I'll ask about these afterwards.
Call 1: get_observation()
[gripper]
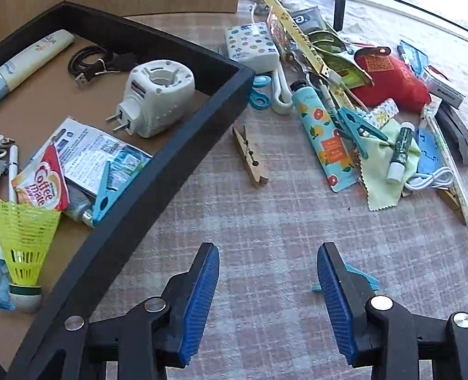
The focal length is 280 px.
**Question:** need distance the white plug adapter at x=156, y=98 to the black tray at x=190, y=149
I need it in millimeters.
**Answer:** 49

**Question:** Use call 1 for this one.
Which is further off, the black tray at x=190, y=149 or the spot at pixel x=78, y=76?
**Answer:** spot at pixel x=78, y=76

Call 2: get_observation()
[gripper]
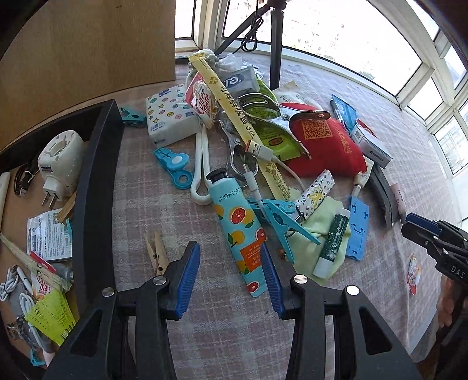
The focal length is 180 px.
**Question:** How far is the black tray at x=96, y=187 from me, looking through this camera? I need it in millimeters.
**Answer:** 120

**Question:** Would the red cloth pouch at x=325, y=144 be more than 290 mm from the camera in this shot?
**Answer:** no

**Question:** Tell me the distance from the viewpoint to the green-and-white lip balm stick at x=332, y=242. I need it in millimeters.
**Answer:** 144

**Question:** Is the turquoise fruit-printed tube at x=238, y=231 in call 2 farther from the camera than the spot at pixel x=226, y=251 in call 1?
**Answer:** no

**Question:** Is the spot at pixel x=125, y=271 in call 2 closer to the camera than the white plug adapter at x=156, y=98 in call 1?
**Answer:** yes

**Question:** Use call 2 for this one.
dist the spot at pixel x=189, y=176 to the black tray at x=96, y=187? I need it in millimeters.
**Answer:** 89

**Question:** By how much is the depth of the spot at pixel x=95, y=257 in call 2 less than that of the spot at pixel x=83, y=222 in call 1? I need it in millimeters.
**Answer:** 90

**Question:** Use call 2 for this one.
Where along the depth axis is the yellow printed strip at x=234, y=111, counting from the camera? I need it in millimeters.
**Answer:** 177

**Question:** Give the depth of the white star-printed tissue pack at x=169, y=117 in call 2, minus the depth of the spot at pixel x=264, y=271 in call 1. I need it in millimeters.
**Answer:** -44

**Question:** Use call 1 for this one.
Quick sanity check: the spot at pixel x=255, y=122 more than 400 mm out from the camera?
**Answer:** no

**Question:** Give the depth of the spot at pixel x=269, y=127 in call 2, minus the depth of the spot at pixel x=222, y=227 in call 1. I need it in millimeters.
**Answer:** -29

